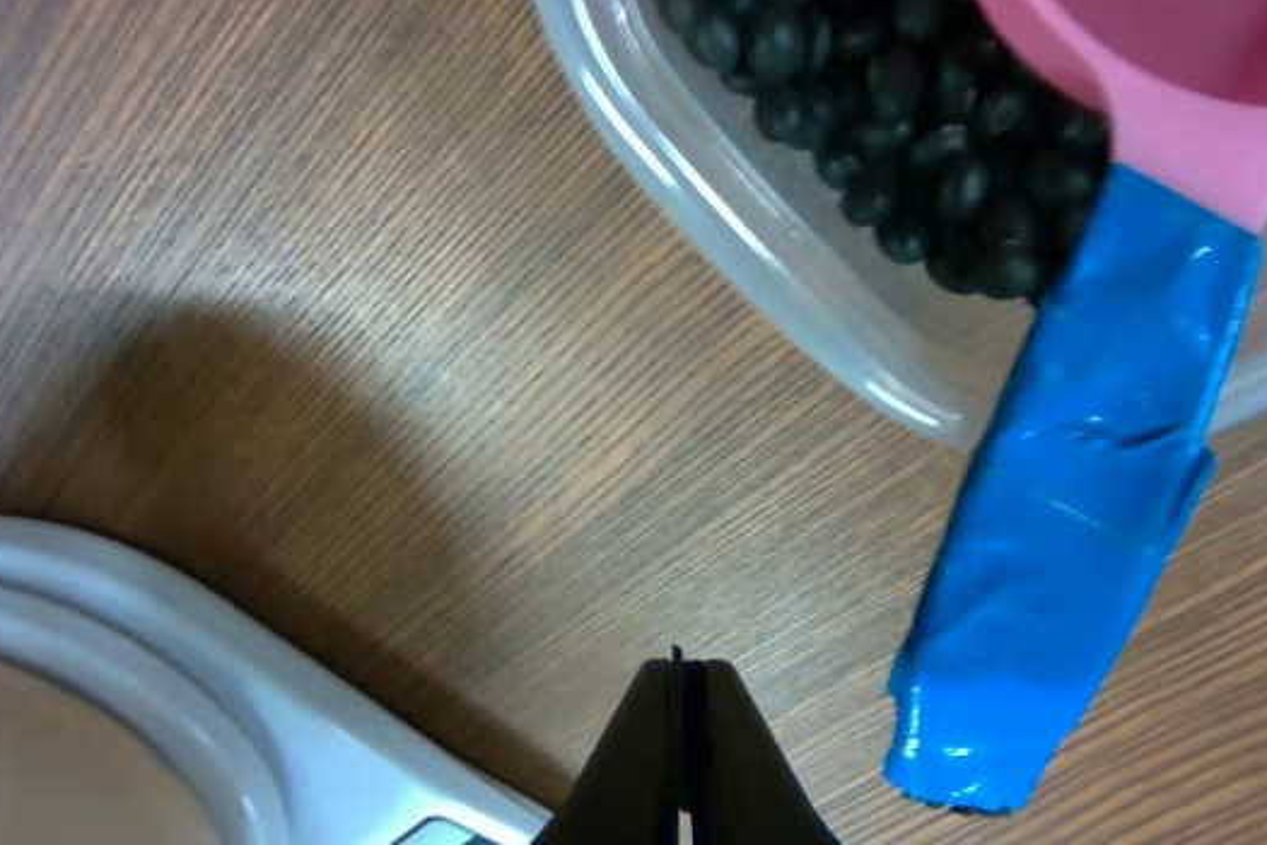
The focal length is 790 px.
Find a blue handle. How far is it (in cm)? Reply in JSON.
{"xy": [1092, 462], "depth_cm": 8.8}
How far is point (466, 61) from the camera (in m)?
0.153
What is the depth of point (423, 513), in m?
0.202
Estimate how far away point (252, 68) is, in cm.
15.6
